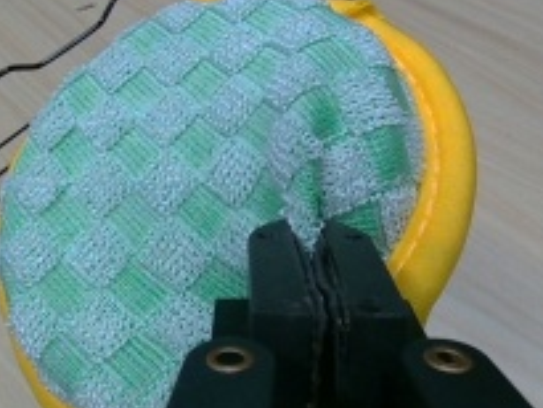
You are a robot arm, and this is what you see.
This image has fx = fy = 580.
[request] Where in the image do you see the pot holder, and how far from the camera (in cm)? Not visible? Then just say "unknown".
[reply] <210, 221>, 11.5 cm
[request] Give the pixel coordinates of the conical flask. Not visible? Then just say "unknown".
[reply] unknown
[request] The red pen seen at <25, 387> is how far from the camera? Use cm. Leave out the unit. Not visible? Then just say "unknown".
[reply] unknown
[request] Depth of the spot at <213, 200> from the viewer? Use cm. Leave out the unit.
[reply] 11.6
